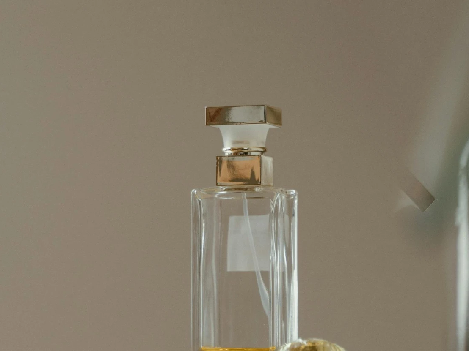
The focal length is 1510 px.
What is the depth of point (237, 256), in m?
0.705
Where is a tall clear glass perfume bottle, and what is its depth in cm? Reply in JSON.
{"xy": [240, 270], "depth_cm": 70.2}
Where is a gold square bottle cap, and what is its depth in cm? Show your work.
Location: (244, 142)
Opposite edges: (243, 104), (245, 185)
Apparent size = sqrt((245 - 243)^2 + (185 - 104)^2) = 81 px
Physical size ≈ 3.8 cm
Distance = focal length * physical size / apparent size = 1510 * 3.8 / 81 = 70.8 cm
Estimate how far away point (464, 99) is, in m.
0.511
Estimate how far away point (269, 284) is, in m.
0.703
